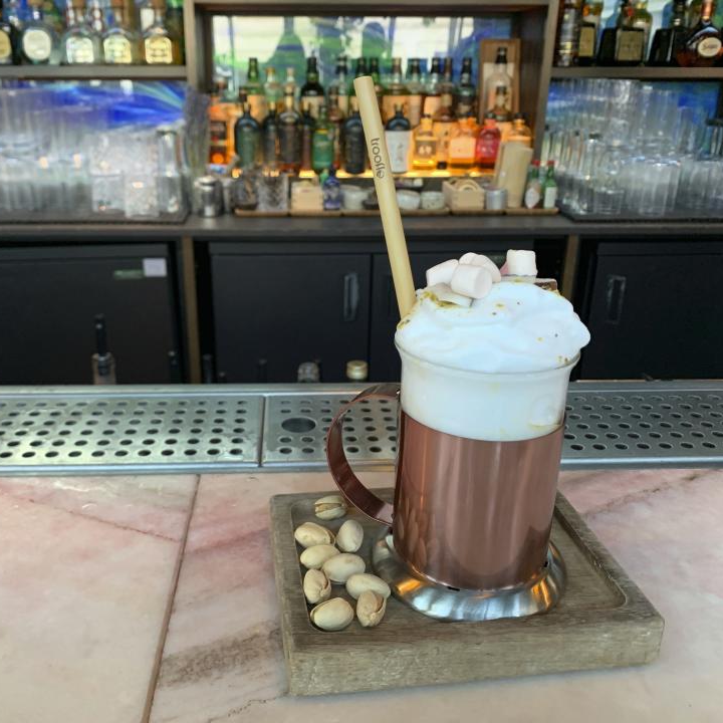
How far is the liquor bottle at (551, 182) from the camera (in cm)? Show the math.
Endpoints: (551, 160), (549, 209)
Real span ≈ 19.0 cm
Span in pixels = √((551 - 549)² + (209 - 160)²) = 49 px
Focal length ≈ 760 px
Distance = focal length · real span / span in pixels = 760 · 19.0 / 49 = 294.7 cm
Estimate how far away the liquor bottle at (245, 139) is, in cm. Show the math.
Endpoints: (246, 101), (248, 169)
Real span ≈ 28.1 cm
Span in pixels = √((248 - 246)² + (169 - 101)²) = 68 px
Distance = focal length · real span / span in pixels = 760 · 28.1 / 68 = 314.1 cm
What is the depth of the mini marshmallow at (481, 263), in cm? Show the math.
Endpoints: (461, 255), (501, 277)
Real span ≈ 3.4 cm
Span in pixels = √((501 - 461)² + (277 - 255)²) = 46 px
Distance = focal length · real span / span in pixels = 760 · 3.4 / 46 = 56.2 cm
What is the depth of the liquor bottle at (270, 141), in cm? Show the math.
Endpoints: (271, 108), (272, 169)
Real span ≈ 25.3 cm
Span in pixels = √((272 - 271)² + (169 - 108)²) = 61 px
Distance = focal length · real span / span in pixels = 760 · 25.3 / 61 = 315.2 cm
